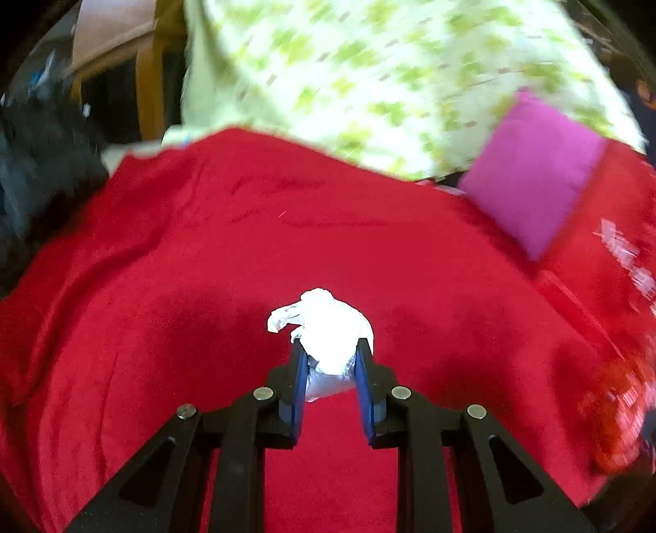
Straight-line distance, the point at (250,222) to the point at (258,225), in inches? Straight line: 0.7 inches.
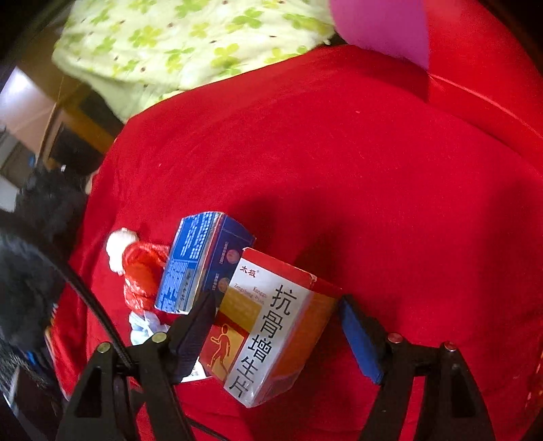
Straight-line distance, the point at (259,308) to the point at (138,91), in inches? Straight line: 36.8 inches.
